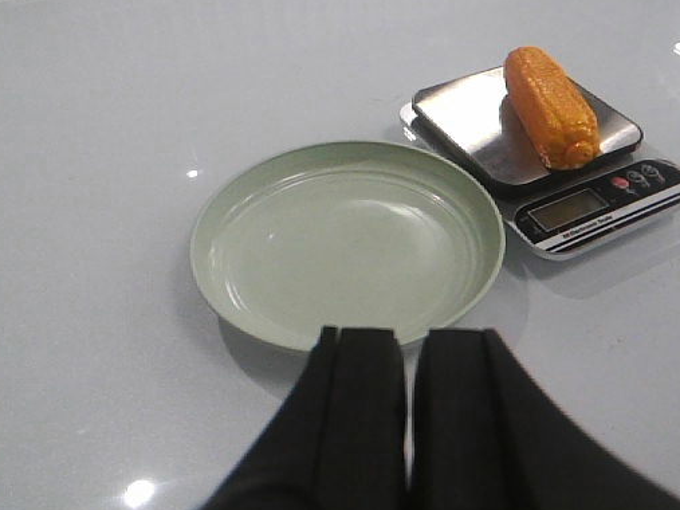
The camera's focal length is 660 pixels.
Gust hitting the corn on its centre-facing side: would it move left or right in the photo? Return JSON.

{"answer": "right"}

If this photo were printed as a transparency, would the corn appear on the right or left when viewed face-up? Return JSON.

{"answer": "right"}

